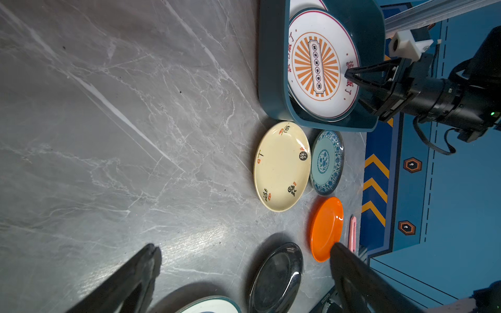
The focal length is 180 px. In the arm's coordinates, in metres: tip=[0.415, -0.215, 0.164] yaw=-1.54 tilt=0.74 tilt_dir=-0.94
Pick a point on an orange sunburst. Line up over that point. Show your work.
Orange sunburst: pixel (314, 64)
Where the gripper would land: (167, 190)
Offset right in the picture ≈ 0.252 m
Offset up in the picture ≈ 0.185 m
Picture right, in the arm's axes = (cos(yaw), sin(yaw)) = (cos(-1.54), sin(-1.54)) = (0.031, -1.000)
Picture up, in the arm's axes = (-sin(yaw), cos(yaw)) = (1.000, 0.031)
Move = offset right × picture right + offset up × picture up = 0.252 × (0.031, -1.000) + 0.185 × (1.000, 0.031) = (0.193, -0.246) m
Goal = tip + move = (0.415, -0.215) + (0.193, -0.246) = (0.608, -0.461) m
Distance to move = √(0.193² + (-0.246)²) = 0.313 m
Lined up to begin with (within 0.02 m)? 0.313 ≥ 0.02, so no
